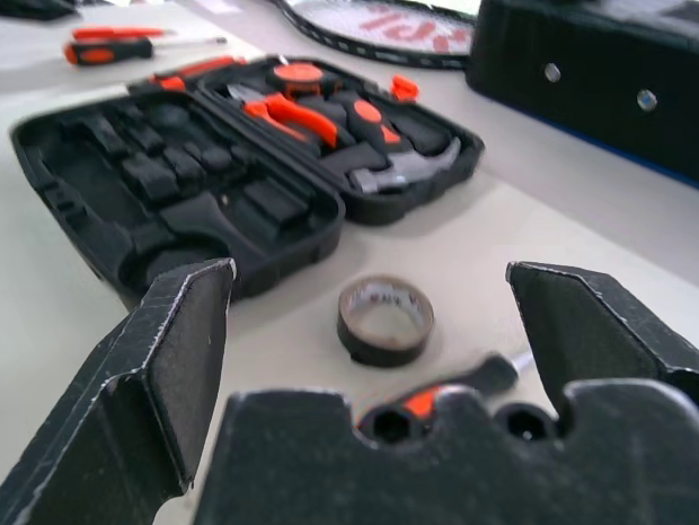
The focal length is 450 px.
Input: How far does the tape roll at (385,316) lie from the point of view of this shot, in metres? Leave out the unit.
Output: 0.240
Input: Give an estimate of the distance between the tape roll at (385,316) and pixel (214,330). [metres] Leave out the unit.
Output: 0.158
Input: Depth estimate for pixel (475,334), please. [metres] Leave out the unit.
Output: 0.243
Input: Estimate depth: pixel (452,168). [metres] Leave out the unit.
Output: 0.317
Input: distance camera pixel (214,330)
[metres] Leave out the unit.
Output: 0.089
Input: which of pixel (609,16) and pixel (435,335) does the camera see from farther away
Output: pixel (609,16)
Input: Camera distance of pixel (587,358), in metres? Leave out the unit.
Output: 0.075
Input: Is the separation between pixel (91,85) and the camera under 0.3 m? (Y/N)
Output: N.
